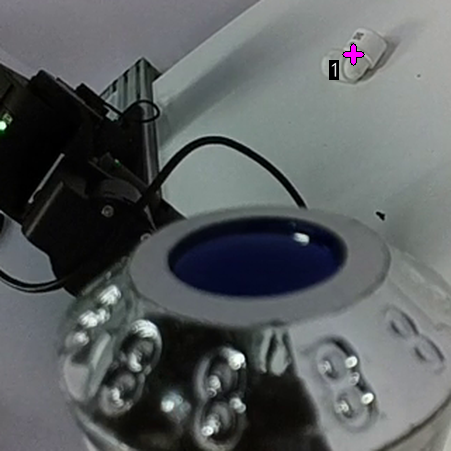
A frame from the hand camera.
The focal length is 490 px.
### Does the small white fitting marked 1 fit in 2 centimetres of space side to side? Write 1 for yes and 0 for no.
0

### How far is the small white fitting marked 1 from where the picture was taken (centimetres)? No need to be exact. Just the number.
48

